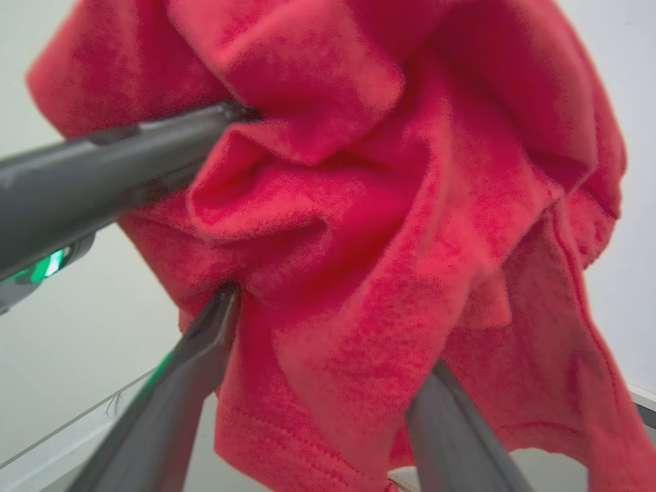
Quick check: how far is the spot at (620, 252) from the spot at (616, 80)?
a: 0.248 metres b: 0.165 metres c: 0.372 metres

a

dist the spot at (635, 281) to the spot at (618, 38)?
a: 0.346 metres b: 0.496 metres

a

Of the spot at (635, 281) and the spot at (618, 38), which has the smaller depth?
a: the spot at (635, 281) b: the spot at (618, 38)

b

Work out whether the spot at (620, 252) or the spot at (616, 80) is the more distant one.
a: the spot at (620, 252) b: the spot at (616, 80)

a

Estimate the distance that separates the spot at (594, 23) and the spot at (650, 188).
a: 0.463 metres b: 0.228 metres

b

What's the range from the camera to the spot at (650, 188)?
a: 0.461 metres b: 0.249 metres c: 0.855 metres

a

